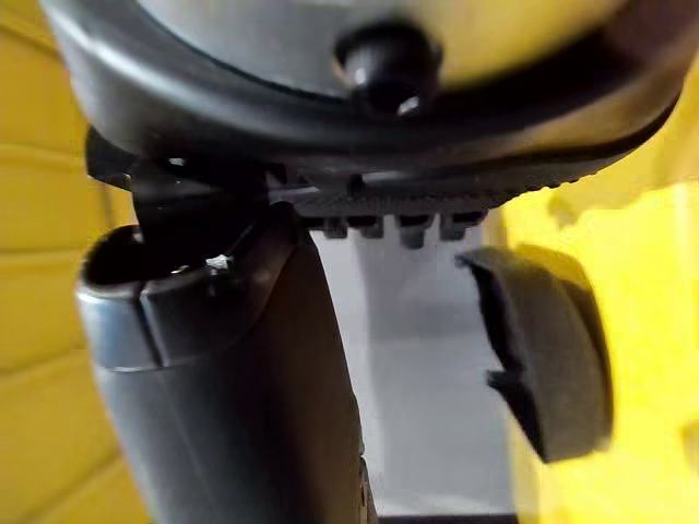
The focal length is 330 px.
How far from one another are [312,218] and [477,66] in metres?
0.054

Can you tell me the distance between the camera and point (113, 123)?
6.0cm

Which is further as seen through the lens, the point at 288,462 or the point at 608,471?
the point at 608,471

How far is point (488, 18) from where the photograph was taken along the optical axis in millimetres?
43

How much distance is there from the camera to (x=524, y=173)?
0.223 feet

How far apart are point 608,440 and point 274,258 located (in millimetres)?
217

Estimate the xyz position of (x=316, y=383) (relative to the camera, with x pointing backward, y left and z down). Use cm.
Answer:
(-7.1, 0.9, 2.5)

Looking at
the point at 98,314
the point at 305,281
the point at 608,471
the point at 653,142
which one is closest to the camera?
the point at 98,314

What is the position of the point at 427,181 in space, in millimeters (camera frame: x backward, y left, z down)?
(-70, -15, -18)

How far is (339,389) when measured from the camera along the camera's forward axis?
84 millimetres

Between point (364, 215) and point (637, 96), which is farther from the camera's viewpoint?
point (364, 215)

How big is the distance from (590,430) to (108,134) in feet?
0.805

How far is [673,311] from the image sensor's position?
12.4cm

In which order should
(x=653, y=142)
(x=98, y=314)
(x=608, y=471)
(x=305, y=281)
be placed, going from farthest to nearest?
(x=608, y=471)
(x=653, y=142)
(x=305, y=281)
(x=98, y=314)

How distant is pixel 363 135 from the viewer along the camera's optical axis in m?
0.054

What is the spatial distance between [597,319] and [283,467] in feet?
0.601

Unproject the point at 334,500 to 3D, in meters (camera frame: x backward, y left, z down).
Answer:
(-0.076, 0.005, 0.054)

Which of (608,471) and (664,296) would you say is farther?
(608,471)

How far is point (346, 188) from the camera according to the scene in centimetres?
7.1

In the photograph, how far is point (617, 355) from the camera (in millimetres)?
164

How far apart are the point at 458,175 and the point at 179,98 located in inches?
2.04

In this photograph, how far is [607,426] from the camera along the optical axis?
0.179 m

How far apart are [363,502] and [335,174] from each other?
9.8cm
